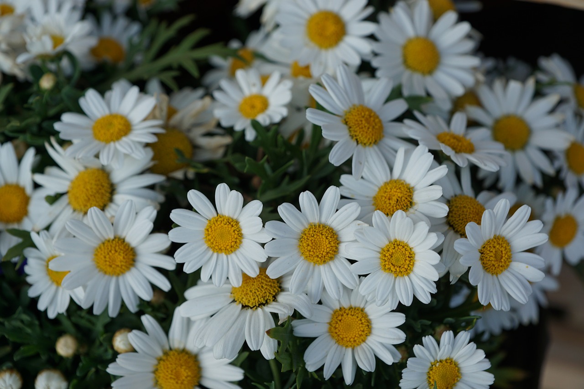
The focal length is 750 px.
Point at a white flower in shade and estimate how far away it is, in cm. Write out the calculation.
Position in the image: (243, 312)
Endpoints: (182, 314), (310, 302)
Apparent size = sqrt((310 - 182)^2 + (314 - 302)^2) = 129 px
Physical size ≈ 3.8 cm
Distance = focal length * physical size / apparent size = 750 * 3.8 / 129 = 22.1 cm
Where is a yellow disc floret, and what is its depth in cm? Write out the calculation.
Position in the image: (256, 290)
Endpoints: (233, 297), (279, 284)
Apparent size = sqrt((279 - 233)^2 + (297 - 284)^2) = 48 px
Physical size ≈ 1.4 cm
Distance = focal length * physical size / apparent size = 750 * 1.4 / 48 = 21.9 cm
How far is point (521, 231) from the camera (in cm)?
22.5
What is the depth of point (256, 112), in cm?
26.7
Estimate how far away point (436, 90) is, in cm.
27.7
